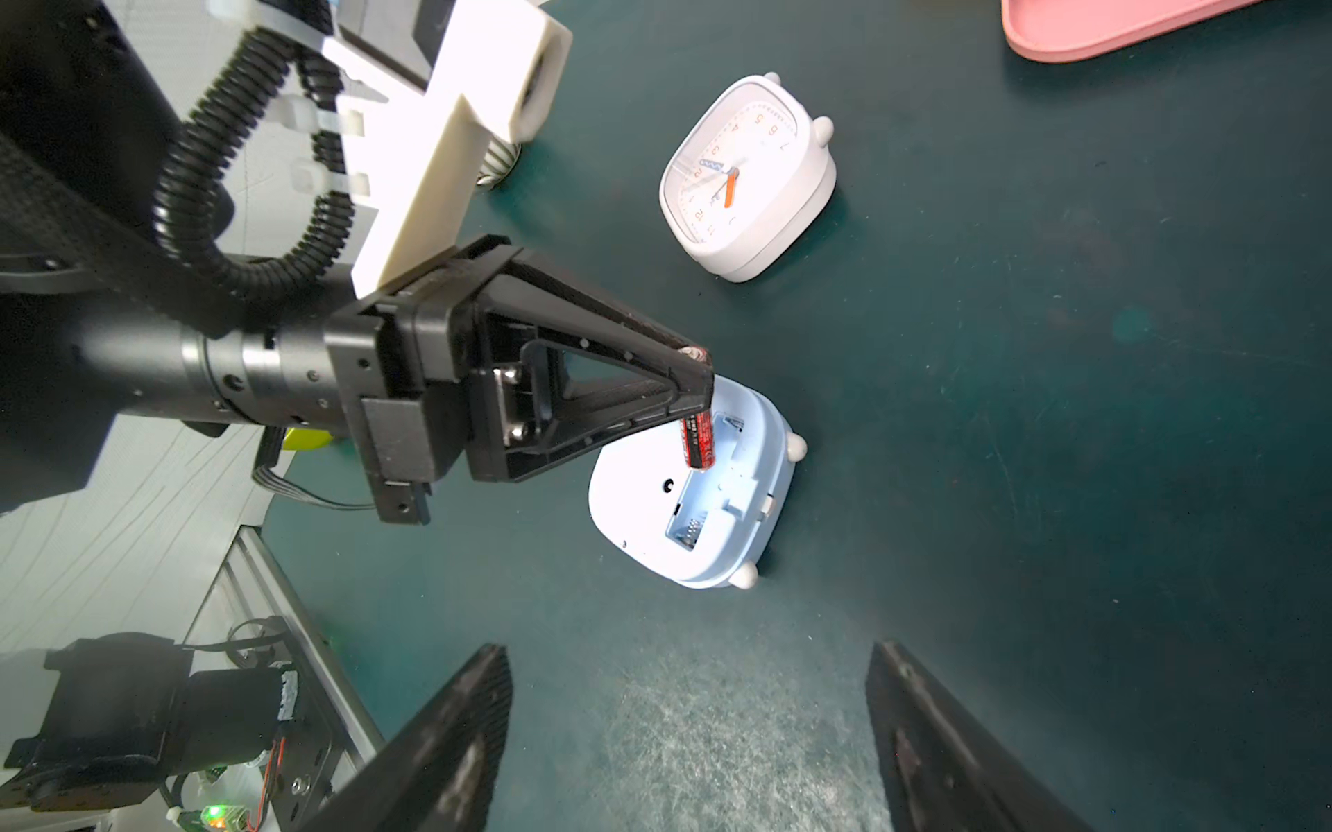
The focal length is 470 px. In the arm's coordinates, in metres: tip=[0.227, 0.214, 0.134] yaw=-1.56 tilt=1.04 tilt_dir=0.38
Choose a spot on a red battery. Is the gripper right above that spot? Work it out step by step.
Red battery: at (696, 426)
Spot straight below the gripper: (840, 668)
Gap right in the picture ≈ -0.025 m
Gap up in the picture ≈ 0.078 m
Picture right, in the arm's axes = (cos(yaw), sin(yaw)) = (cos(-1.56), sin(-1.56)) = (0.011, -1.000)
Picture up, in the arm's axes = (-sin(yaw), cos(yaw)) = (1.000, 0.011)
Move = gap right × picture right + gap up × picture up = -0.025 × (0.011, -1.000) + 0.078 × (1.000, 0.011) = (0.078, 0.026) m
Goal = tip + move = (0.227, 0.214) + (0.078, 0.026) = (0.305, 0.240) m
Distance to move = √(0.078² + 0.026²) = 0.082 m
Lined up (within 0.02 m)? 0.082 ≥ 0.02, so no
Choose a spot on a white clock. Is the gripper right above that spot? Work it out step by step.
White clock: at (751, 171)
Spot straight below the gripper: (840, 668)
Gap right in the picture ≈ -0.003 m
Gap up in the picture ≈ 0.228 m
Picture right, in the arm's axes = (cos(yaw), sin(yaw)) = (cos(-1.56), sin(-1.56)) = (0.011, -1.000)
Picture up, in the arm's axes = (-sin(yaw), cos(yaw)) = (1.000, 0.011)
Move = gap right × picture right + gap up × picture up = -0.003 × (0.011, -1.000) + 0.228 × (1.000, 0.011) = (0.228, 0.006) m
Goal = tip + move = (0.227, 0.214) + (0.228, 0.006) = (0.455, 0.220) m
Distance to move = √(0.228² + 0.006²) = 0.228 m
Lined up (within 0.02 m)? 0.228 ≥ 0.02, so no
